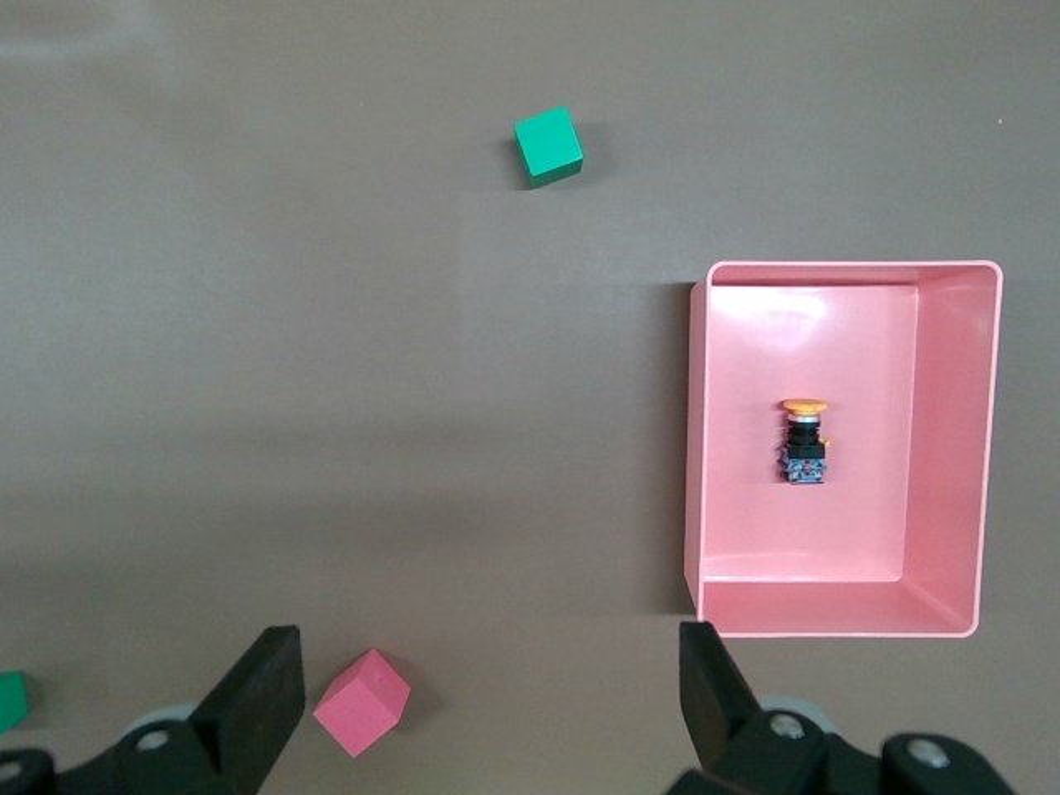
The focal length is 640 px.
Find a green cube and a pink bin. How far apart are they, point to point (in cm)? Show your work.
Green cube: pixel (547, 136), depth: about 56.7 cm
Pink bin: pixel (870, 550), depth: about 64.8 cm
Difference across the image: about 50.9 cm
Depth difference = 64.8 - 56.7 = 8.1 cm
Total distance = sqrt(difference across the image^2 + depth difference^2) = sqrt(50.9^2 + 8.1^2) = 51.5 cm
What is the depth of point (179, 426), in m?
0.648
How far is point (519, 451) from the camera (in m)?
0.645
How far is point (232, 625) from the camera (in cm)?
67.0
